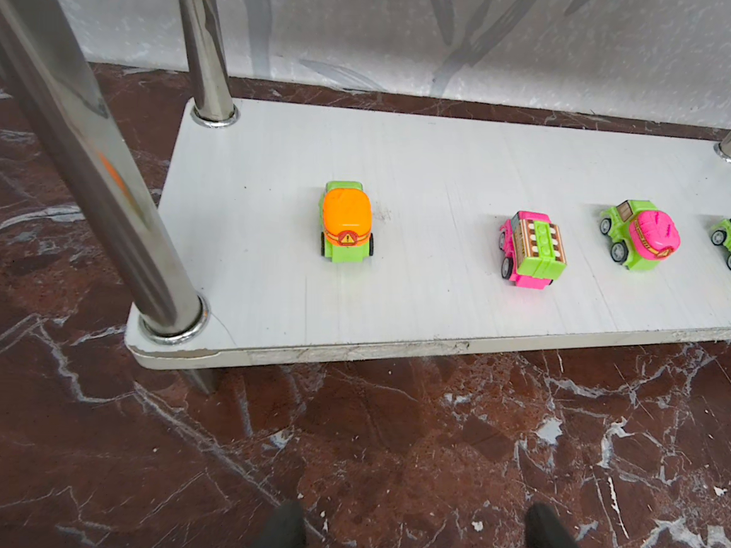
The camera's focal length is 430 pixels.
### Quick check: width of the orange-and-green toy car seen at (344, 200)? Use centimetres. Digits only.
2.6

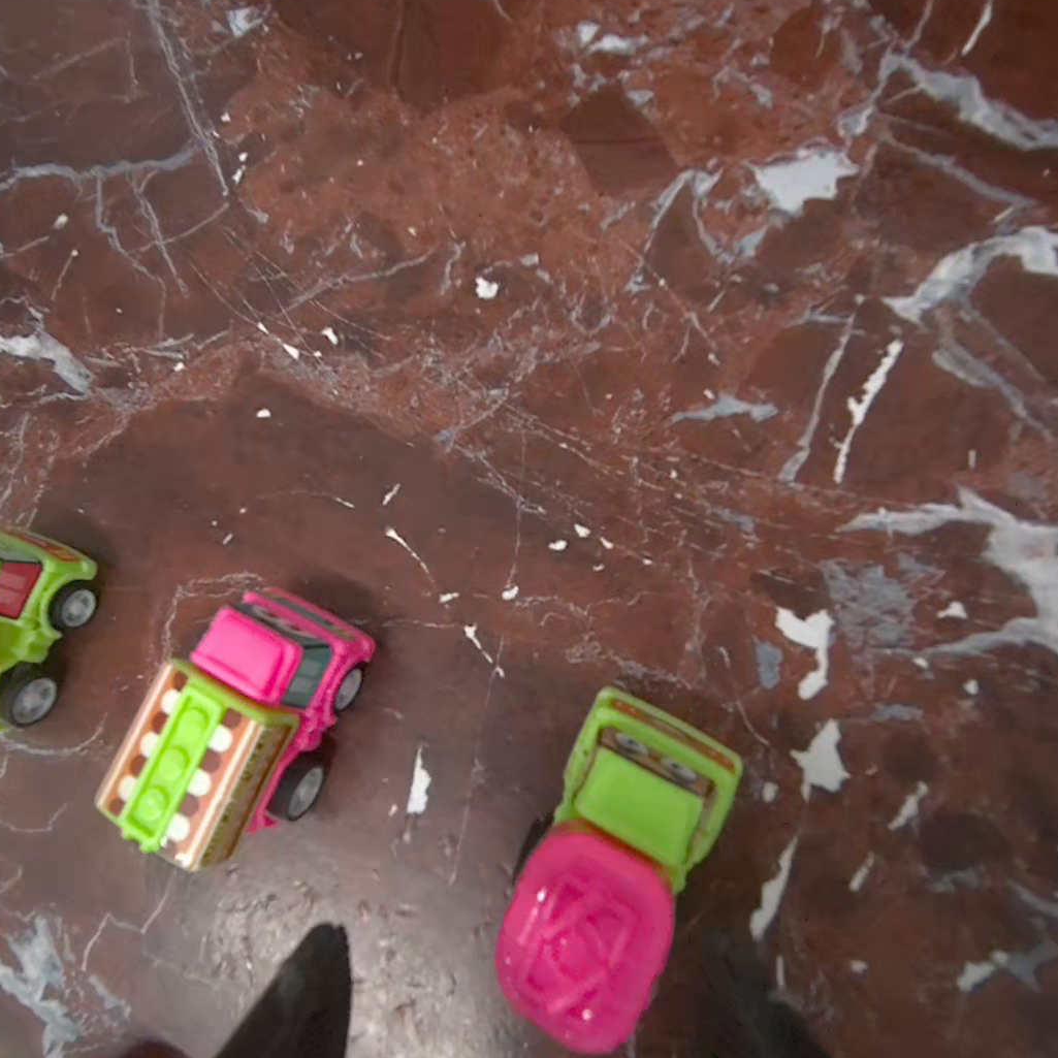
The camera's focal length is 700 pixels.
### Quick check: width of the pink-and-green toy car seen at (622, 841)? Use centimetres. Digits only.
2.5

